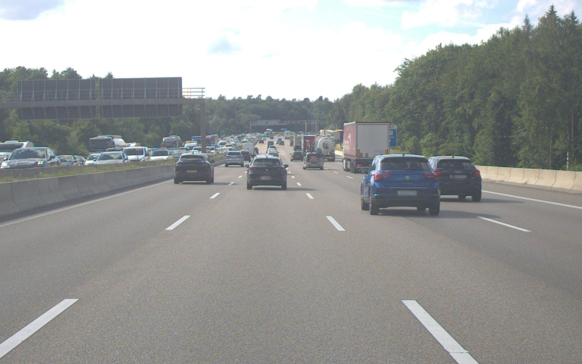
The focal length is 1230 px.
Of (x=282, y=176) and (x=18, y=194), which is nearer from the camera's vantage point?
(x=18, y=194)

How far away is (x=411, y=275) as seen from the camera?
51.3 feet

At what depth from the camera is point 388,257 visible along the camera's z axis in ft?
60.5

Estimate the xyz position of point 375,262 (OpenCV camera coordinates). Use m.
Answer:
(1.20, 1.14, 17.44)

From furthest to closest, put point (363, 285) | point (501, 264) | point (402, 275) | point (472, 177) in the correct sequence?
point (472, 177) > point (501, 264) > point (402, 275) > point (363, 285)

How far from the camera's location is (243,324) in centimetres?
1121

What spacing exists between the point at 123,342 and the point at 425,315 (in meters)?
3.22

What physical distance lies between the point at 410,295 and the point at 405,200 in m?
16.2

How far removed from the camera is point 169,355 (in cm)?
939

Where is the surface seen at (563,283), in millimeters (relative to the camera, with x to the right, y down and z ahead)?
(3214, 1186, 14568)

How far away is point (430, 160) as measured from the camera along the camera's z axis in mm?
30055

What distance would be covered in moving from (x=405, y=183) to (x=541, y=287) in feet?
50.1

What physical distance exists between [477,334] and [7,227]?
16244 millimetres

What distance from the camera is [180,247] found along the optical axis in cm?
2032

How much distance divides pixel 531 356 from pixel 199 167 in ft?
169

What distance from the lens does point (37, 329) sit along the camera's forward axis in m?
10.7

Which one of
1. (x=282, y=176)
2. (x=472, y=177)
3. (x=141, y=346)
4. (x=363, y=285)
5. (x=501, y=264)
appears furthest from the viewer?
(x=282, y=176)

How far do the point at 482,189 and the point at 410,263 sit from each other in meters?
22.1

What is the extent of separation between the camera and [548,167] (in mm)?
59660

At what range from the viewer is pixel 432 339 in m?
10.3

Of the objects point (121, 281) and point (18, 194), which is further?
point (18, 194)

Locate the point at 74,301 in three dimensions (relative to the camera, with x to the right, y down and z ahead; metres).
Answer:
(-2.24, 1.22, 12.70)

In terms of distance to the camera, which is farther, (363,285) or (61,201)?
(61,201)
